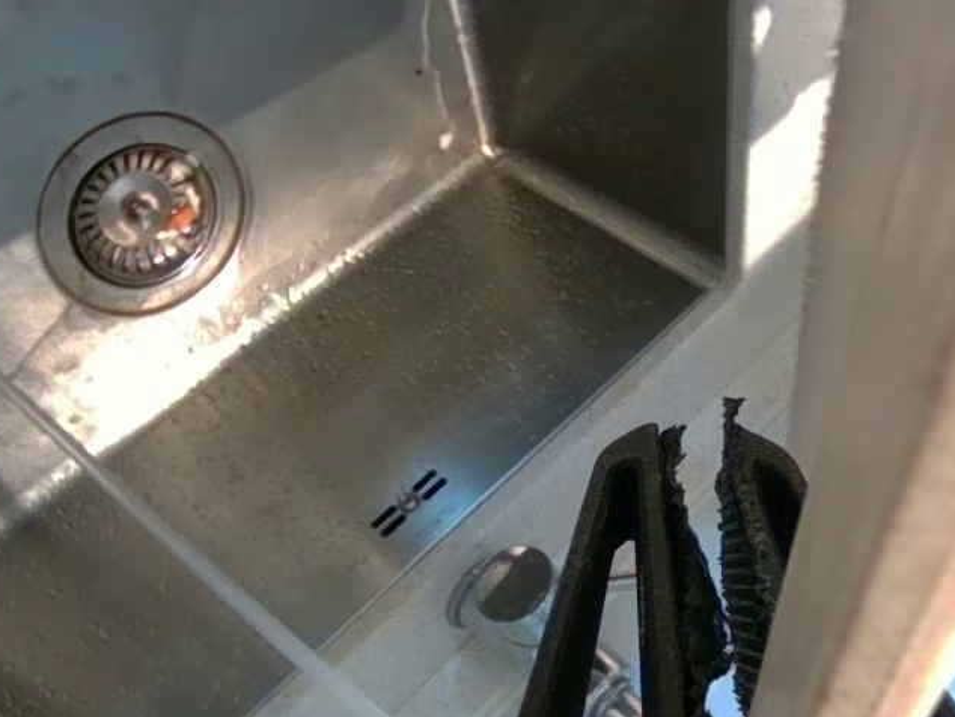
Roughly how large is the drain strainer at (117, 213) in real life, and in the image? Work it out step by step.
Physical span ≈ 11.1 cm
Edges: (39, 213), (241, 213)
Apparent span = 241 - 39 = 202 px
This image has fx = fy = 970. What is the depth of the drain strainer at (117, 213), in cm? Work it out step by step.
Depth = focal length · physical span / apparent span = 970 · 11.1 / 202 = 53.3 cm
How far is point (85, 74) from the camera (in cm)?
46.3
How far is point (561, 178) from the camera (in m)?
0.674
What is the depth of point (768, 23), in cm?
49.2
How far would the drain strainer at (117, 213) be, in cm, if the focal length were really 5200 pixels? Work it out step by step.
Depth = focal length · physical span / apparent span = 5200 · 11.1 / 202 = 285.7 cm
